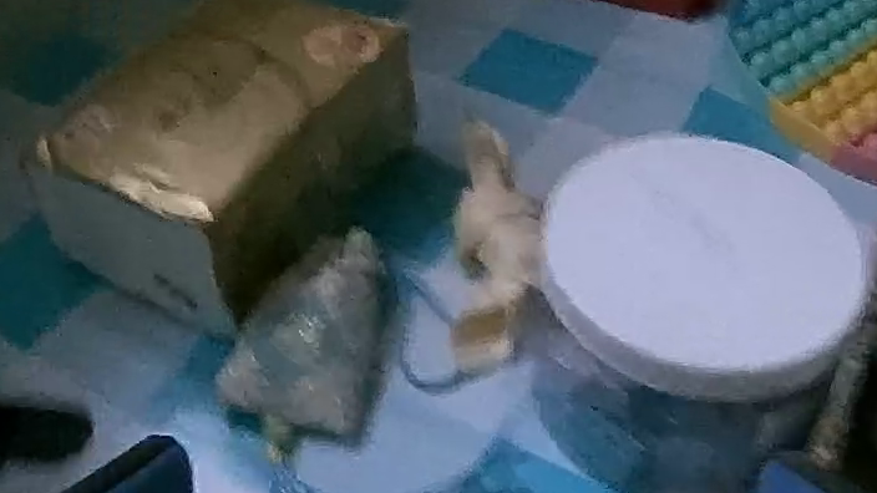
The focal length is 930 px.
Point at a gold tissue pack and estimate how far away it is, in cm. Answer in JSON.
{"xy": [236, 146], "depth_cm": 30.3}
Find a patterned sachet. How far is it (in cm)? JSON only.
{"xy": [310, 357], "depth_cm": 29.5}
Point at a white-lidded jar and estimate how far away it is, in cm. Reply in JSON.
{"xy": [696, 308], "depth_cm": 24.5}
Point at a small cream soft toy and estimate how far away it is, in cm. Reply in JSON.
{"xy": [491, 233], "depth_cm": 33.5}
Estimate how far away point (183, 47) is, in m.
0.347
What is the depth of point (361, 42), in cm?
34.8
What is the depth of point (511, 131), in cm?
40.8
